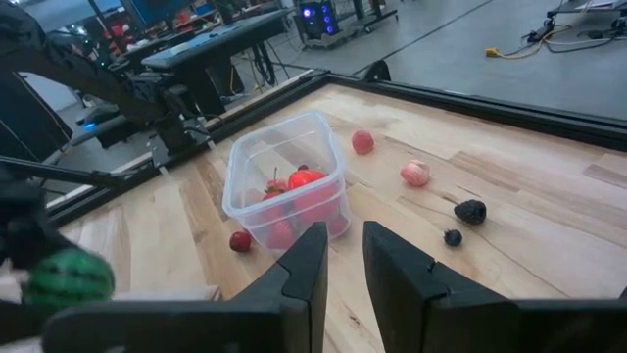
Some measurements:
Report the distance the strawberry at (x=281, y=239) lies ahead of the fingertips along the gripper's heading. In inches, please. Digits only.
7.2
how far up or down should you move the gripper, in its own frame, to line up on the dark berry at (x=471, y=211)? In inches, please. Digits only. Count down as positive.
2.9
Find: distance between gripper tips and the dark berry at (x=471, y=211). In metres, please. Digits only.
0.225
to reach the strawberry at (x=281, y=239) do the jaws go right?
No
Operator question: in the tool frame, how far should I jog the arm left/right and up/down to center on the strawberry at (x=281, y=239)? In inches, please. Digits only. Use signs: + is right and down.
(-1.7, 4.5)
